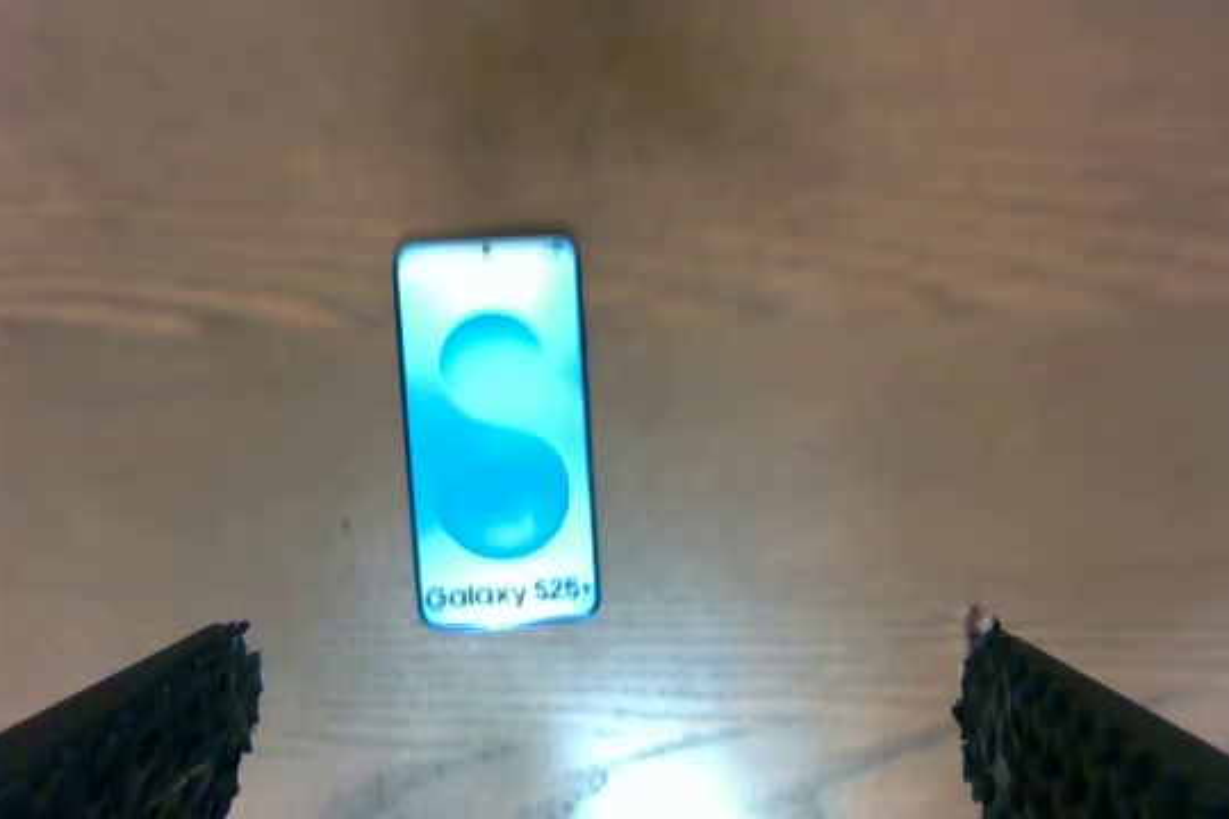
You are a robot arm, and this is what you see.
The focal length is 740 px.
Estimate the actual length of the phone. 161 millimetres
the phone broader than 120 millimetres no
